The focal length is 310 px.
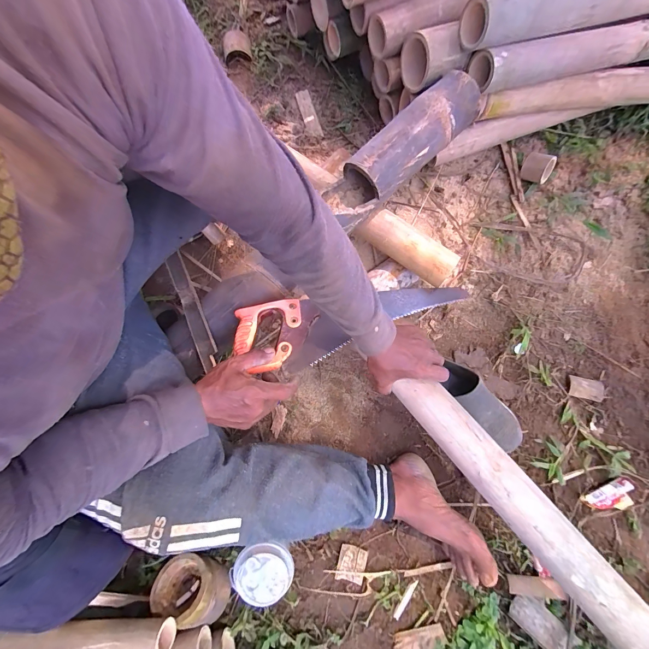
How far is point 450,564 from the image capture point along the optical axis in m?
0.559

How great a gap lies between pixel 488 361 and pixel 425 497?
301 mm

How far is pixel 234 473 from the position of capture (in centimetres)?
42.3

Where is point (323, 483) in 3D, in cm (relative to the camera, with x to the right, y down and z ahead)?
(-0.1, 24.5, 47.5)

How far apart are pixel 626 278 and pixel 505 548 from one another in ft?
2.136

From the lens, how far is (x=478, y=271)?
0.701m

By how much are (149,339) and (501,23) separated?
754mm

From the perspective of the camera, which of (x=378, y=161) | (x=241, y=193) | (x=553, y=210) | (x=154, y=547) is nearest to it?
(x=241, y=193)

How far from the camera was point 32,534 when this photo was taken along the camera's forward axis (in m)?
0.297

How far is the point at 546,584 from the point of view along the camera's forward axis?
537 mm

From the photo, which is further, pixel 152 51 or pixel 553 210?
pixel 553 210

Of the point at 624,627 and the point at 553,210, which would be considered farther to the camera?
the point at 553,210

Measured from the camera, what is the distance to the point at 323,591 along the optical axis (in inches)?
21.65

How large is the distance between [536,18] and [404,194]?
1.144ft

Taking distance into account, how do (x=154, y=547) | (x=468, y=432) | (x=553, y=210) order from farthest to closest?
(x=553, y=210), (x=468, y=432), (x=154, y=547)

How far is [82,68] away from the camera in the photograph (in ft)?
0.508

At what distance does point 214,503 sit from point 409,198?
2.356 feet

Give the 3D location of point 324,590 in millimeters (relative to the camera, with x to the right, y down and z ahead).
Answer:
(0, 474, 550)

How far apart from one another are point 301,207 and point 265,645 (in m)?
0.695

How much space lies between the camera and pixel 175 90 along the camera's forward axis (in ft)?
0.629

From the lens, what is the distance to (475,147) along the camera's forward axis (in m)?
0.737

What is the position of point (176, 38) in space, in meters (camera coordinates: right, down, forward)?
(-0.087, -0.168, 0.181)
